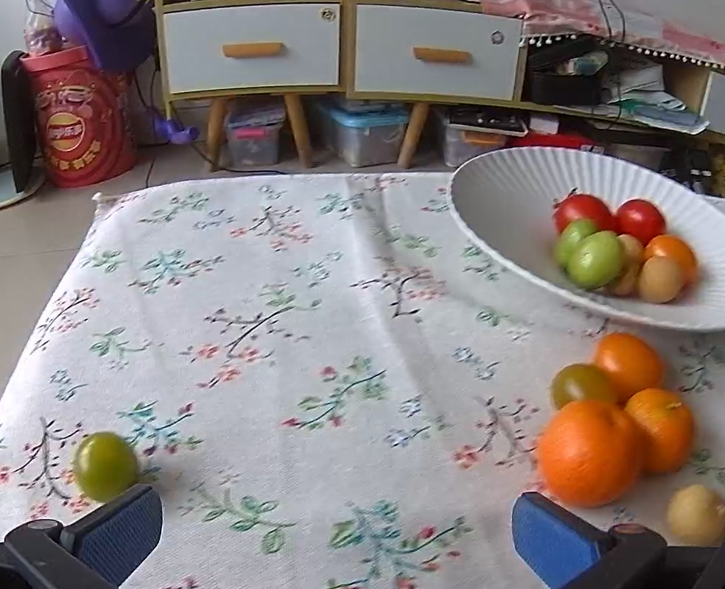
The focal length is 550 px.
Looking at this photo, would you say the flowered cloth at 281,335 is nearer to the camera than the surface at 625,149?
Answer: Yes
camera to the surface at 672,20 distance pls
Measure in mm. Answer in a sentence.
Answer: The surface at 672,20 has a depth from the camera of 1297 mm.
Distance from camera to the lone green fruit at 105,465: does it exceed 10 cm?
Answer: Yes
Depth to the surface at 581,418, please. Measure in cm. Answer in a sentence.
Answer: The surface at 581,418 appears at a camera distance of 18.8 cm.
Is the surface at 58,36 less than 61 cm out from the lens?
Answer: No
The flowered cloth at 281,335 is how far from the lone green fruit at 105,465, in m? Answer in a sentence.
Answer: Taking depth into account, the lone green fruit at 105,465 and the flowered cloth at 281,335 are 0.114 m apart.
